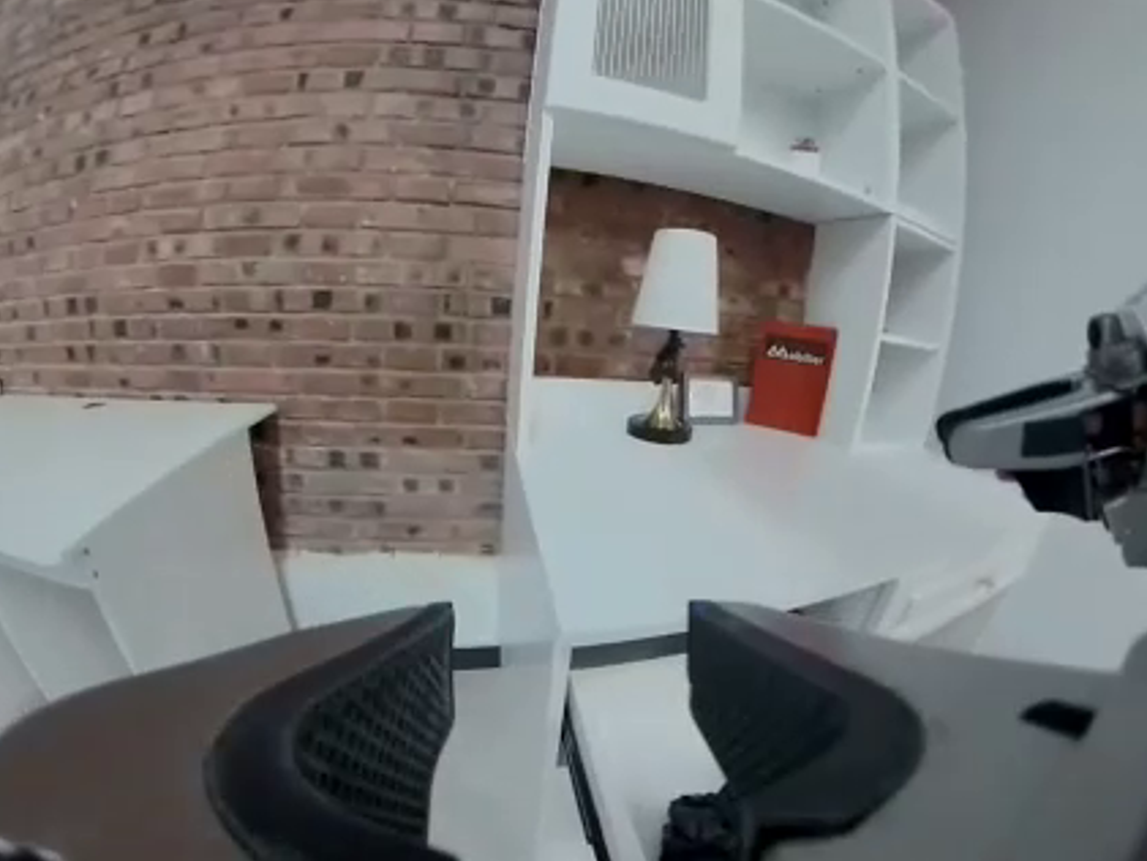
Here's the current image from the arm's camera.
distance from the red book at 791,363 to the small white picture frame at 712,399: 0.198 meters.
